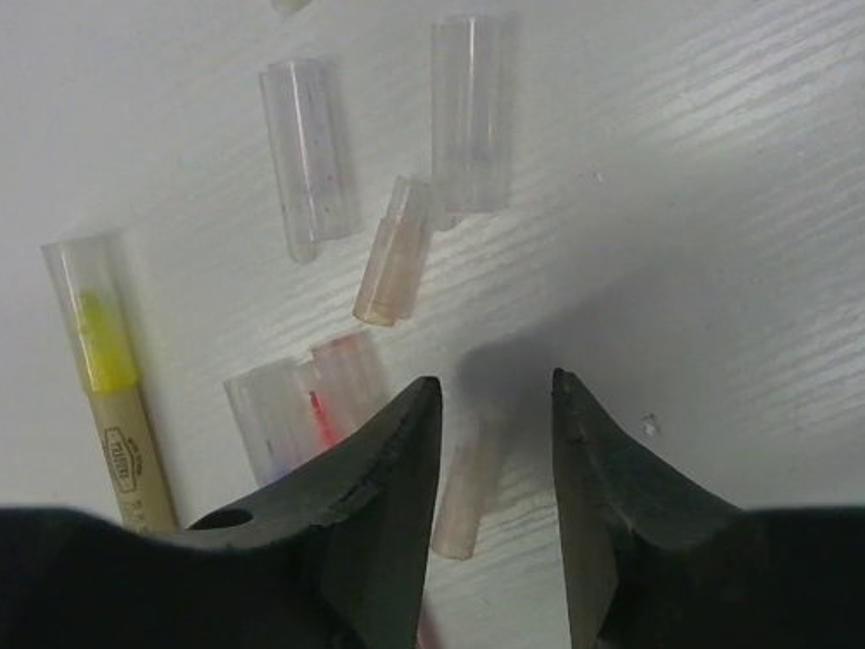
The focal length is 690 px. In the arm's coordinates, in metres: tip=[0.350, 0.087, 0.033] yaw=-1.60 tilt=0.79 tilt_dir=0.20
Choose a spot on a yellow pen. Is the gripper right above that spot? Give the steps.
Yellow pen: at (80, 264)
Spot straight below the gripper: (502, 385)
Gap right in the image ≈ -0.108 m
Gap up in the image ≈ 0.028 m
Image right, in the arm's axes = (cos(yaw), sin(yaw)) = (cos(-1.60), sin(-1.60)) = (-0.029, -1.000)
Image up, in the arm's axes = (-sin(yaw), cos(yaw)) = (1.000, -0.029)
Move = gap right × image right + gap up × image up = -0.108 × (-0.029, -1.000) + 0.028 × (1.000, -0.029) = (0.031, 0.107) m
Goal = tip + move = (0.350, 0.087) + (0.031, 0.107) = (0.381, 0.194) m
Length of the move = √(0.031² + 0.107²) = 0.111 m
Lined up (within 0.02 m)? 0.111 ≥ 0.02, so no
